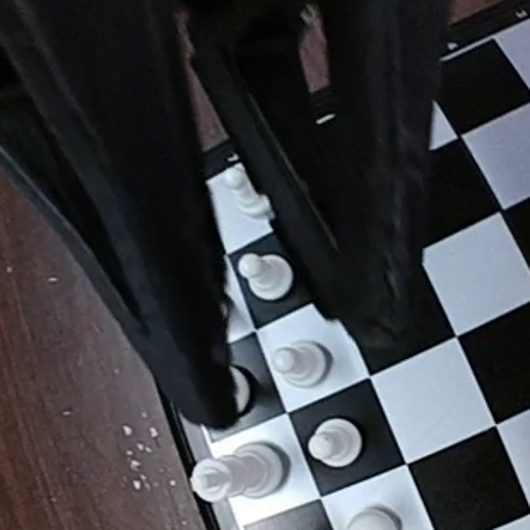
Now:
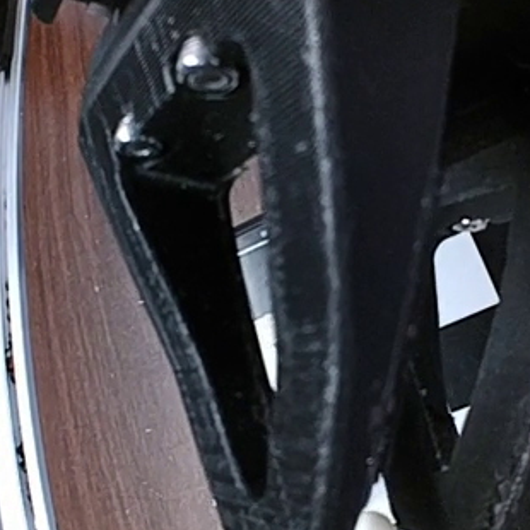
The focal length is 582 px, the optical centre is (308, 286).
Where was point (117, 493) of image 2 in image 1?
[41, 481]
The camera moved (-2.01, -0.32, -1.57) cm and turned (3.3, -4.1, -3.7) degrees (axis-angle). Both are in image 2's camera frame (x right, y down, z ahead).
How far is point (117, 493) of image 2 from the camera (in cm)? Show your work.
Same point in image 1: (41, 481)
Lens distortion: too large to triangulate
Depth ≈ 26.3 cm
